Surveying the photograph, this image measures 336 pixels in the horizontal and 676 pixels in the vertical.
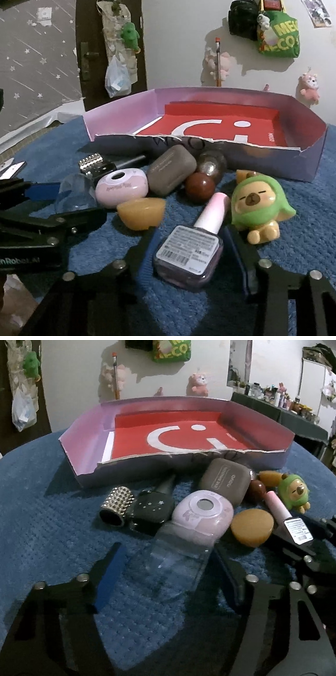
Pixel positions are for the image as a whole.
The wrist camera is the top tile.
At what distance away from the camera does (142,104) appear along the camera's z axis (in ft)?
1.27

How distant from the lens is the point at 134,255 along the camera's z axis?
85mm

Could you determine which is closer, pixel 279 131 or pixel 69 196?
pixel 69 196

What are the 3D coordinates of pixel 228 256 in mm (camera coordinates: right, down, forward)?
(39, 58, 104)

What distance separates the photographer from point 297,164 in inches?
5.77

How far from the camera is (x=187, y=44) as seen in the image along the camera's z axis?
1.26 m

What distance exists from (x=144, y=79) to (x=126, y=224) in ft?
5.46

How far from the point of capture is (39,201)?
180 mm

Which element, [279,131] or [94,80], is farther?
[94,80]

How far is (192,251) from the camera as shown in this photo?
92mm

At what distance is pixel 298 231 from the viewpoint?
0.11m

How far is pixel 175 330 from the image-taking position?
67mm

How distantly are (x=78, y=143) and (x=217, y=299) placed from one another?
0.37 meters

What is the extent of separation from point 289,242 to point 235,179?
8.8 cm

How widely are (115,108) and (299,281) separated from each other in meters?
0.35

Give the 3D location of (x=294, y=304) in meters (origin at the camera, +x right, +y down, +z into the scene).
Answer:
(0.073, 0.080, 0.061)

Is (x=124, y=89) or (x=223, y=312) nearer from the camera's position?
(x=223, y=312)
